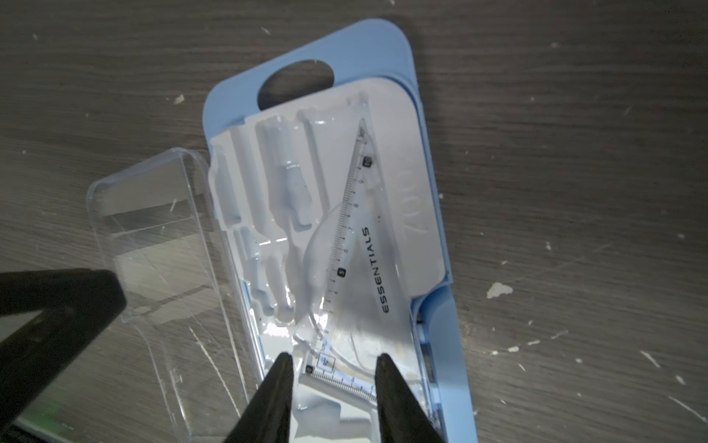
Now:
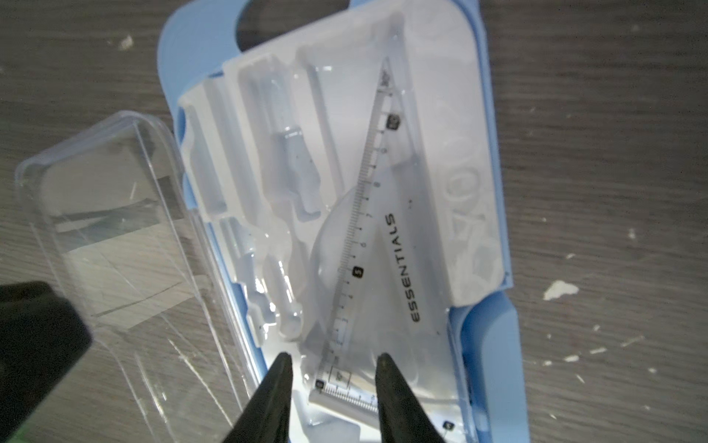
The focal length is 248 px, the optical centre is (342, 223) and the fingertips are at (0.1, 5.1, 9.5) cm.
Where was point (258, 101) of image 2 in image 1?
[268, 143]
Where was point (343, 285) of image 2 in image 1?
[330, 283]
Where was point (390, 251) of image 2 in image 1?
[366, 256]
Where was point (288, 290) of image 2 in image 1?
[284, 286]
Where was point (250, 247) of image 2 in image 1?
[256, 252]
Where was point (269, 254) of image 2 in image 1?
[271, 255]
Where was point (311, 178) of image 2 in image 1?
[305, 199]
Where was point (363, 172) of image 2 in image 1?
[346, 196]
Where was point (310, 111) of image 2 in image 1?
[305, 151]
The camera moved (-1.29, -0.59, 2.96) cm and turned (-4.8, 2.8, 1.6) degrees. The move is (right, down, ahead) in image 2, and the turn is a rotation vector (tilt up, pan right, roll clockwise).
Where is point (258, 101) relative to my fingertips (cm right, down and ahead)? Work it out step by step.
Same point in image 1: (268, 143)
Lens distortion: small
Corrected for the turn = (268, 143) rotated by (4.8, -2.8, -1.6) degrees = (249, 120)
Parallax in y = 120 - 101 = 19 px
Pixels from centre = 120 - 223 = -103 px
Depth = (focal length × move down - pixels from centre × move ahead) / parallax = (248 × (-0.59) - (-103) × 2.96) / 19 = (-146.32 - (-304.88)) / 19 = 158.56 / 19 = 8.3 cm
Right of the camera ≈ -2.8 cm
Down from the camera ≈ -3.8 cm
Offset = (right, down, depth) - fingertips = (-2.8, -3.8, 8.3) - (0.1, 5.1, 9.5) = (-2.9, -8.9, -1.2) cm
Between the fingers? no
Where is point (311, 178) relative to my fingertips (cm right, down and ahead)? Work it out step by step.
Same point in image 1: (305, 199)
Lens distortion: small
Corrected for the turn = (305, 199) rotated by (4.8, -2.8, -1.6) degrees = (291, 179)
Parallax in x = 291 - 311 = -20 px
Pixels from centre = 291 - 342 = -51 px
Depth = (focal length × move right - pixels from centre × move ahead) / parallax = (248 × (-1.29) - (-51) × 2.96) / (-20) = (-319.92 - (-150.96)) / (-20) = -168.96 / (-20) = 8.4 cm
Right of the camera = (x - centre x) × depth / focal length = (311 - 342) × 8.4 / 248 = -1.1 cm
Down from the camera = (y - centre y) × depth / focal length = (178 - 223) × 8.4 / 248 = -1.5 cm
Offset = (right, down, depth) - fingertips = (-1.1, -1.5, 8.4) - (0.1, 5.1, 9.5) = (-1.2, -6.6, -1.1) cm
Between the fingers? no
